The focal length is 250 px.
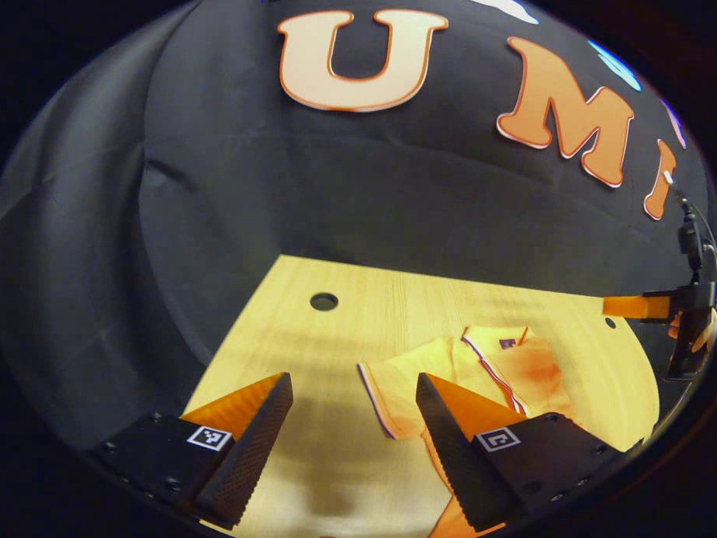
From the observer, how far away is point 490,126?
343mm

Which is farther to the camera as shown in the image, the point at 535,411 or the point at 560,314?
the point at 560,314

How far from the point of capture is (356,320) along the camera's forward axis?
44.3 centimetres

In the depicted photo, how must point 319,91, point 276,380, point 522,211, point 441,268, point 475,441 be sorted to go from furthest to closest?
1. point 441,268
2. point 522,211
3. point 319,91
4. point 276,380
5. point 475,441

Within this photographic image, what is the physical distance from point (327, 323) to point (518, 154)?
1.743 ft

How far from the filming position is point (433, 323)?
45.2 cm

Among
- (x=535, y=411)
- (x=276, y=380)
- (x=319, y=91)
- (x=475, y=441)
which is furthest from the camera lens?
(x=319, y=91)

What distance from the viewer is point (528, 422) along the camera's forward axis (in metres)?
0.064

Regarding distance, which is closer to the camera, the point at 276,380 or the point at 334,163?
the point at 276,380

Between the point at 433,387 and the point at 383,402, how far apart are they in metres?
0.222

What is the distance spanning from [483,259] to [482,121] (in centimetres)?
35.4

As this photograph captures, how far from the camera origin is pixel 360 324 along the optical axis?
1.424 ft

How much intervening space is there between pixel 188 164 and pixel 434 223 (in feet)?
1.796

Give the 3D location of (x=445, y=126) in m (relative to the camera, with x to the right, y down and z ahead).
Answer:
(0.157, -0.291, 0.357)

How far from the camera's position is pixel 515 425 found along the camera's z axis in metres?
0.065

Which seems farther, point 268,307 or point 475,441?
point 268,307

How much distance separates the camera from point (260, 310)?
440mm

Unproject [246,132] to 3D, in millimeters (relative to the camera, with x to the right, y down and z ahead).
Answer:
(-218, -305, 381)

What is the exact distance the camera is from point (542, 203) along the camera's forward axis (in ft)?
1.402

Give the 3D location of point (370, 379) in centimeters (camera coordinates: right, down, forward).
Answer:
(1.8, 18.5, 33.4)

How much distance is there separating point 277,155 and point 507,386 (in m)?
0.626

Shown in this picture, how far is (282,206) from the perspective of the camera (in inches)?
19.44

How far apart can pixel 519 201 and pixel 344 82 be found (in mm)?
441
